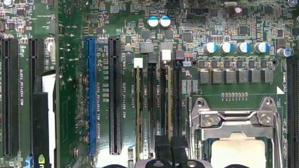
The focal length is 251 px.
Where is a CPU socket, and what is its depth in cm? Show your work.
Location: (240, 149)
Endpoints: (190, 138), (281, 138)
Apparent size = 281 − 190 = 91 px
Actual size ≈ 7.3 cm
Depth = focal length × actual size / apparent size = 251 × 7.3 / 91 = 20.1 cm
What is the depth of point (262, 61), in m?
0.202
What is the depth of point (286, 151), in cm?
20.2
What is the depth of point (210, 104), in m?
0.201
